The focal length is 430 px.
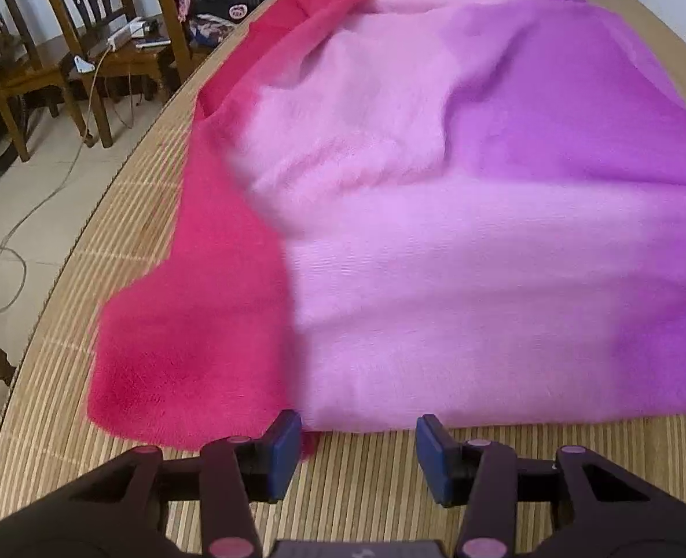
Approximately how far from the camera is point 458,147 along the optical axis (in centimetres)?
29.5

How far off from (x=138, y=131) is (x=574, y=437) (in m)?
1.890

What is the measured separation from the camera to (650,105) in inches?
14.12

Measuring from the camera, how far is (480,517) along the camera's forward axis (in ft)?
0.209

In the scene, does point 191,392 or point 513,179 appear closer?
point 191,392

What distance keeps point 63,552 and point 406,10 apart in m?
0.566

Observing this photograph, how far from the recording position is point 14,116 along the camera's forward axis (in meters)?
1.494

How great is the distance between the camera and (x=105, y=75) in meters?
1.283

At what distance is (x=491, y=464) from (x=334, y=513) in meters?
0.117

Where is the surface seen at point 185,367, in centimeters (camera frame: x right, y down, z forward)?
(-7.5, 4.1, 19.3)

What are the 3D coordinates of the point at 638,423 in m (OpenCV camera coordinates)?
(0.162, 0.077, 0.187)

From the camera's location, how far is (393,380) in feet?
0.643

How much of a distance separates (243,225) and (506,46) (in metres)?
0.353

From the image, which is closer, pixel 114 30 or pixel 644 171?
pixel 644 171

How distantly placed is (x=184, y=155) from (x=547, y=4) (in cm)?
57.0

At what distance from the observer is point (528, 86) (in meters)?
0.350

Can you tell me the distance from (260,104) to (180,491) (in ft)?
0.996

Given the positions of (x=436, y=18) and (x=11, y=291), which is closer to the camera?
(x=436, y=18)

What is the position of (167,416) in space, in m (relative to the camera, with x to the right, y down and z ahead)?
(-0.082, 0.062, 0.182)

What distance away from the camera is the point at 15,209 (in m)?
1.408

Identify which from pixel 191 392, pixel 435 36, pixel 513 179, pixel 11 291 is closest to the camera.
pixel 191 392

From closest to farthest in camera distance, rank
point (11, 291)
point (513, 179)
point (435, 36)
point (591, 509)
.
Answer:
point (591, 509) < point (513, 179) < point (435, 36) < point (11, 291)

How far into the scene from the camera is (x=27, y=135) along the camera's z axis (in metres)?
1.699
